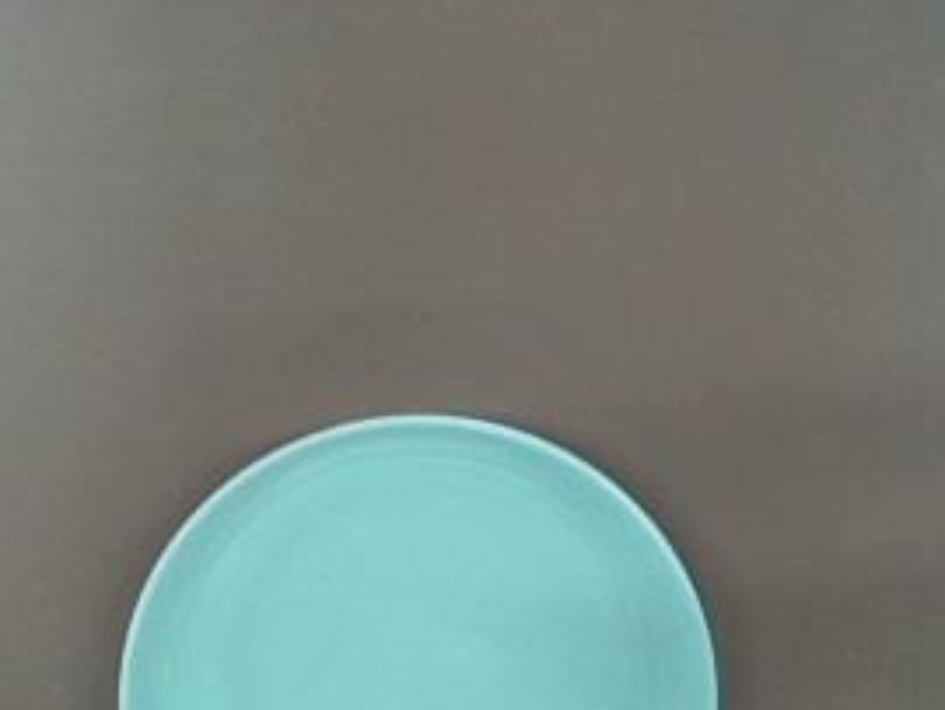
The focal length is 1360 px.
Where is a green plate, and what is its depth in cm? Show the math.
Location: (421, 701)
Edge pixels: (120, 703), (715, 703)
Size in the image = 715 − 120 = 595 px
Actual size ≈ 20.0 cm
Distance = focal length × actual size ÷ size in the image = 1360 × 20.0 ÷ 595 = 45.7 cm
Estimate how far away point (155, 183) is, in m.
0.455
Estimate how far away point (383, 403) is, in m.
0.464
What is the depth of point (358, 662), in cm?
47.0
